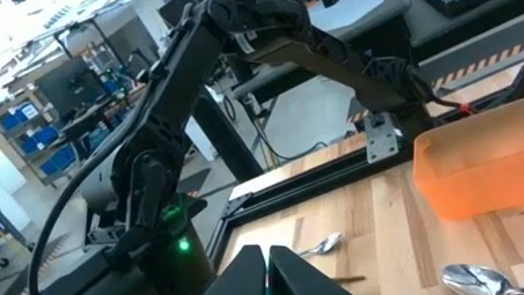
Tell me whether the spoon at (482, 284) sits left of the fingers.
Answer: No.
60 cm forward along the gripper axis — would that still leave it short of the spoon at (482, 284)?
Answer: No.
